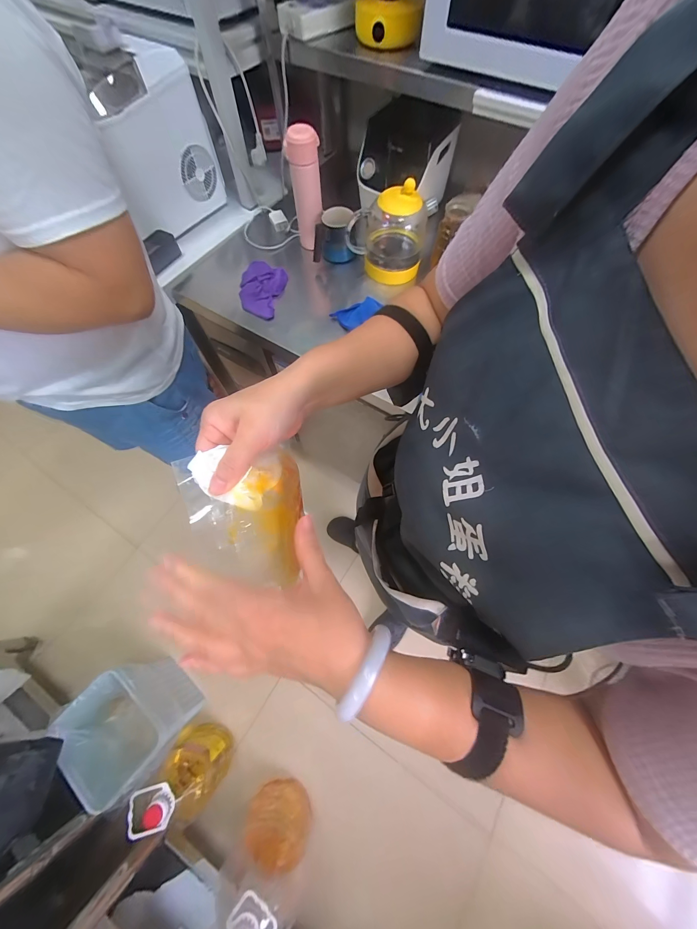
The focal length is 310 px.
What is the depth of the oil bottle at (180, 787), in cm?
88.6
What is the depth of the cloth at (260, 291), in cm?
76.5
